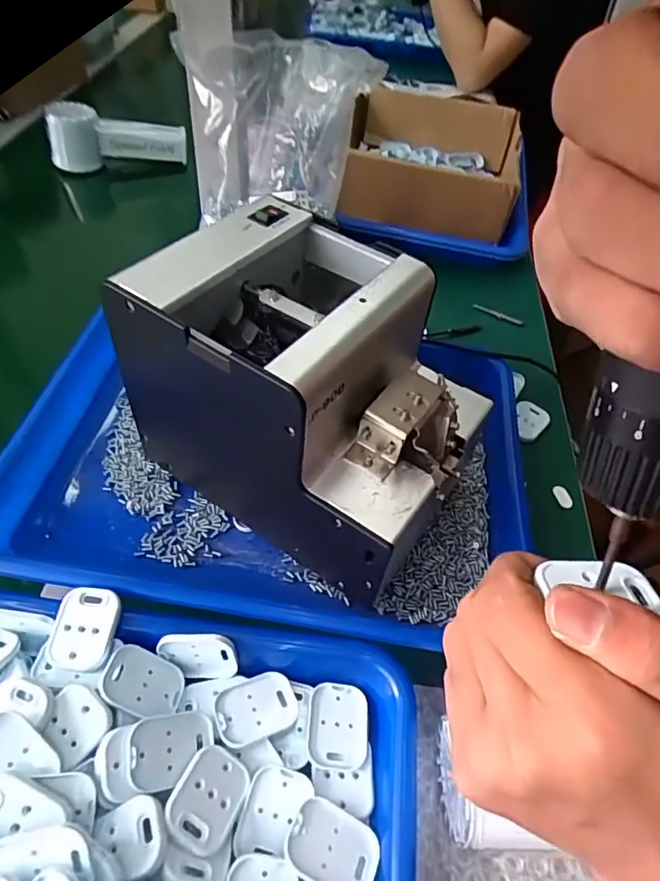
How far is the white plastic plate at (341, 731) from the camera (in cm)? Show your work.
Opposite edges: (338, 684), (338, 768)
True span ≈ 4.2 cm
Span in the image = 768 - 684 = 84 px
Focal length ≈ 540 px
Depth = focal length × true span / span in the image = 540 × 4.2 / 84 = 27.0 cm
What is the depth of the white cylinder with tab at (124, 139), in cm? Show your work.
Opposite edges: (47, 135), (186, 135)
True span ≈ 15.7 cm
Span in the image = 186 - 47 = 139 px
Depth = focal length × true span / span in the image = 540 × 15.7 / 139 = 61.0 cm
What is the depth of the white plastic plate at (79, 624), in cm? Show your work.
Opposite edges: (96, 588), (71, 671)
True span ≈ 4.3 cm
Span in the image = √((96 - 71)² + (671 - 588)²) = 87 px
Depth = focal length × true span / span in the image = 540 × 4.3 / 87 = 26.7 cm
